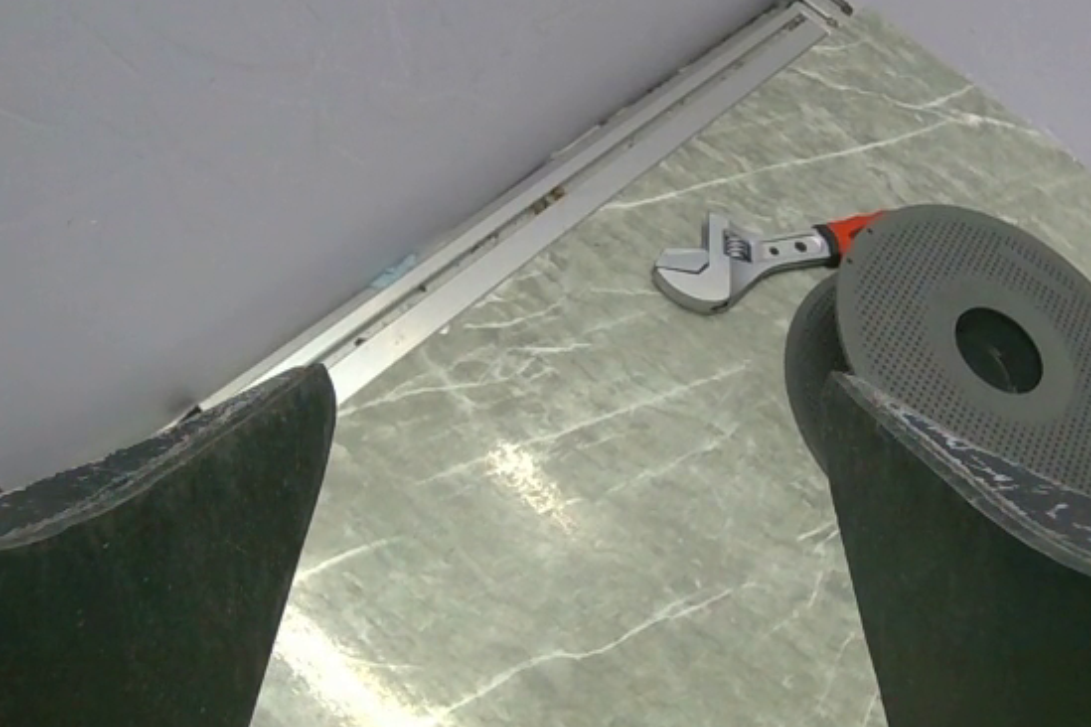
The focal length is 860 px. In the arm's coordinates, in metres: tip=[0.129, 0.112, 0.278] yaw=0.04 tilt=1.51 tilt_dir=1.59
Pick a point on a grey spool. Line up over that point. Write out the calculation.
Grey spool: pixel (982, 332)
Spot straight below the gripper: (411, 684)
Error right in the image ≈ 0.295 m
Error up in the image ≈ 0.197 m
Image right, in the arm's axes = (cos(yaw), sin(yaw)) = (cos(0.04), sin(0.04)) = (0.999, 0.040)
Image up, in the arm's axes = (-sin(yaw), cos(yaw)) = (-0.040, 0.999)
Move = error right × image right + error up × image up = 0.295 × (0.999, 0.040) + 0.197 × (-0.040, 0.999) = (0.287, 0.209) m
New position = tip + move = (0.129, 0.112) + (0.287, 0.209) = (0.416, 0.321) m
Length of the move = √(0.287² + 0.209²) = 0.355 m
Already lined up (within 0.02 m)? 0.355 ≥ 0.02, so no
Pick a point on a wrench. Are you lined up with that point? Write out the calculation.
Wrench: pixel (702, 275)
Spot straight below the gripper: (411, 684)
Error right in the image ≈ 0.137 m
Error up in the image ≈ 0.232 m
Image right, in the arm's axes = (cos(yaw), sin(yaw)) = (cos(0.04), sin(0.04)) = (0.999, 0.040)
Image up, in the arm's axes = (-sin(yaw), cos(yaw)) = (-0.040, 0.999)
Move = error right × image right + error up × image up = 0.137 × (0.999, 0.040) + 0.232 × (-0.040, 0.999) = (0.128, 0.237) m
New position = tip + move = (0.129, 0.112) + (0.128, 0.237) = (0.257, 0.349) m
Length of the move = √(0.128² + 0.237²) = 0.269 m
Lined up (within 0.02 m)? 0.269 ≥ 0.02, so no
